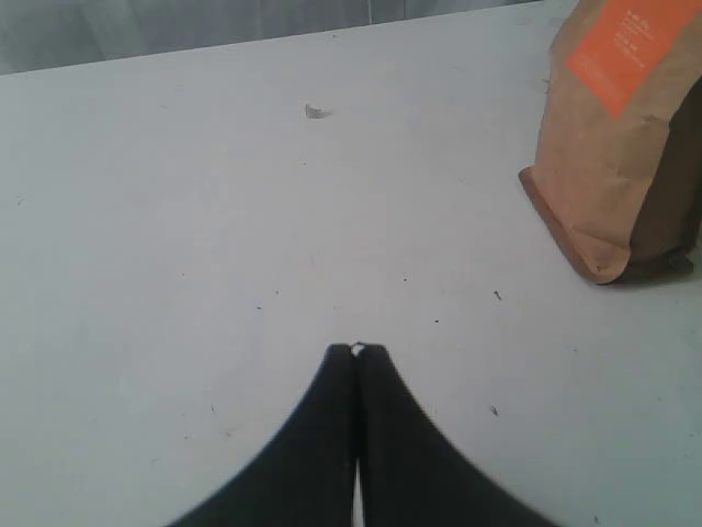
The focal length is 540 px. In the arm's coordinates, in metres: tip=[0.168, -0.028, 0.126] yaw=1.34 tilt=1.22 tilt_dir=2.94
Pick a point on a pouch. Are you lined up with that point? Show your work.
Pouch: at (621, 132)
Where the gripper would land, going straight down: below the image
Gap right in the image ≈ 0.131 m
Gap up in the image ≈ 0.172 m
Image right, in the arm's axes = (cos(yaw), sin(yaw)) = (cos(1.34), sin(1.34)) = (0.229, 0.973)
Image up, in the arm's axes = (-sin(yaw), cos(yaw)) = (-0.973, 0.229)
Move = gap right * image right + gap up * image up = 0.131 * (0.229, 0.973) + 0.172 * (-0.973, 0.229) = (-0.137, 0.167) m
Goal = tip + move = (0.168, -0.028) + (-0.137, 0.167) = (0.031, 0.139) m
Length of the move = sqrt((-0.137)^2 + 0.167^2) = 0.216 m
Lined up (within 0.02 m)? 0.216 >= 0.02, so no
